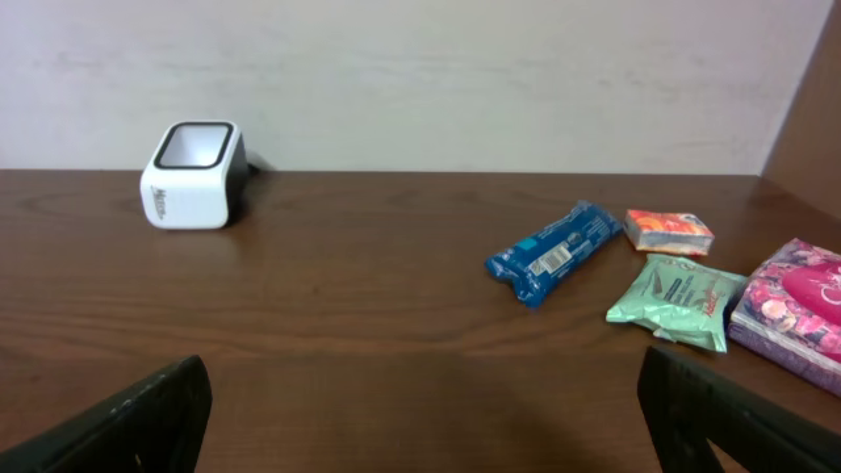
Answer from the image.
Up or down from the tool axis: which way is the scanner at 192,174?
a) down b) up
a
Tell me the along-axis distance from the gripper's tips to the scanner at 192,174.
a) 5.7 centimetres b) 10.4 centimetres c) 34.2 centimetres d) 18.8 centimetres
c
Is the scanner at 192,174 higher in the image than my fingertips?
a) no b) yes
b
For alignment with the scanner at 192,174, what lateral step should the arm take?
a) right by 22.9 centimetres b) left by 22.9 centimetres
b
